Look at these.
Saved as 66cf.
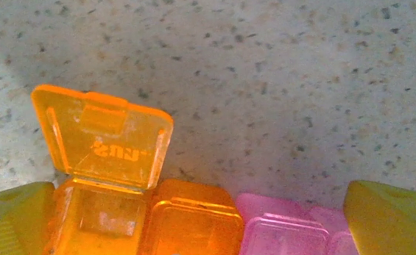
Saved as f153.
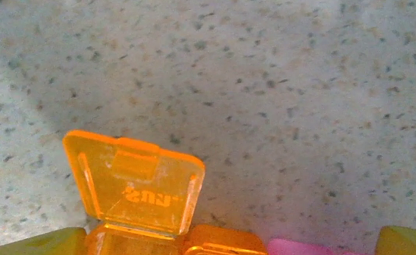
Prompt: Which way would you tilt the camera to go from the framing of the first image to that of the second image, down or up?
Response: up

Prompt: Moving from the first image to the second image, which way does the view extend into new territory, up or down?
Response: up

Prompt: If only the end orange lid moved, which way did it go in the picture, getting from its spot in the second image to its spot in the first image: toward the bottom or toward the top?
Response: toward the top

